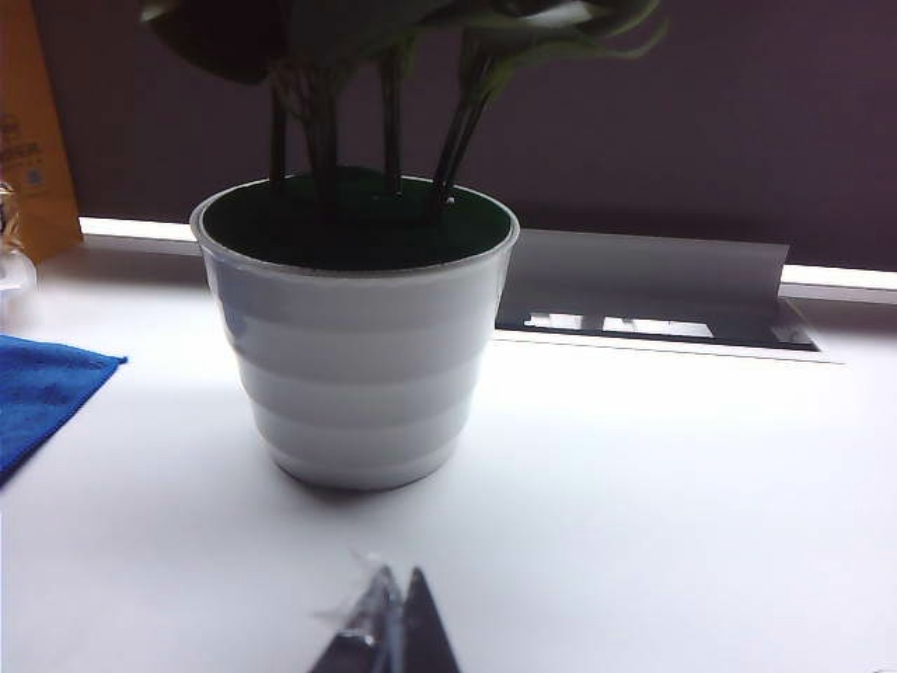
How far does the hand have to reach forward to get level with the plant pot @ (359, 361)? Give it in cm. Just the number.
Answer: 18
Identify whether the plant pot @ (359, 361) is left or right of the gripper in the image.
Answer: left
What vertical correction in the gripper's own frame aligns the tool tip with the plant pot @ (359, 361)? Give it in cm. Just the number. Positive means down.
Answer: 7
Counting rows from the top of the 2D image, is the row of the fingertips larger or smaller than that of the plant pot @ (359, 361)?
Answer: larger
